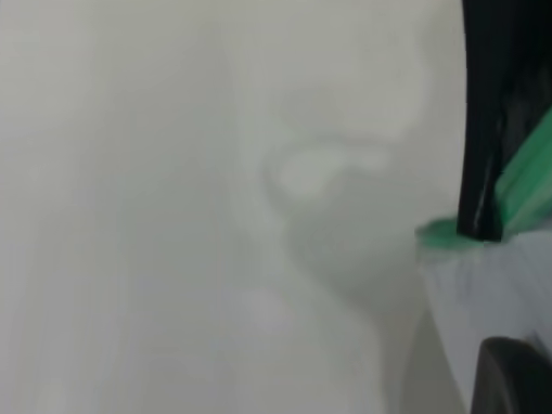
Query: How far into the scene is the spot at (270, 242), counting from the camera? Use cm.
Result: Looks like 34.9 cm.
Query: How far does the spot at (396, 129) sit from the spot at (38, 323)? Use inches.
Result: Just about 8.5 in.
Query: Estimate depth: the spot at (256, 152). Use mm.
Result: Roughly 374 mm from the viewpoint.
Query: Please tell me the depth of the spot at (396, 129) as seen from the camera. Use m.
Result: 0.365 m, roughly.
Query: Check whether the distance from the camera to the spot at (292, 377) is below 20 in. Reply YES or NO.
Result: YES.
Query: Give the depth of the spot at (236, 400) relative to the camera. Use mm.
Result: About 315 mm.
